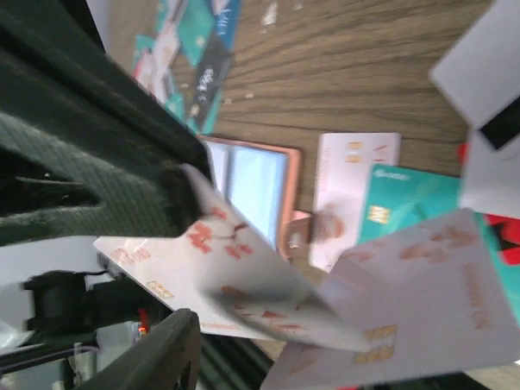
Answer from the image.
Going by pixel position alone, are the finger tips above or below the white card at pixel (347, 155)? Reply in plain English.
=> The finger tips appear below the white card at pixel (347, 155) in the 2D image.
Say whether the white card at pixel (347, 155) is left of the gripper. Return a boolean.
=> False
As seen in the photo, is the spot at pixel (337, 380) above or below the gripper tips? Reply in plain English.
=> In the photo, the spot at pixel (337, 380) is below the gripper tips.
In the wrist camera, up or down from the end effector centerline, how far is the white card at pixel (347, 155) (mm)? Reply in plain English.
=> Just 15 millimeters up.
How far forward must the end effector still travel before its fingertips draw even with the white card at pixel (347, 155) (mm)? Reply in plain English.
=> It's 119 millimeters.
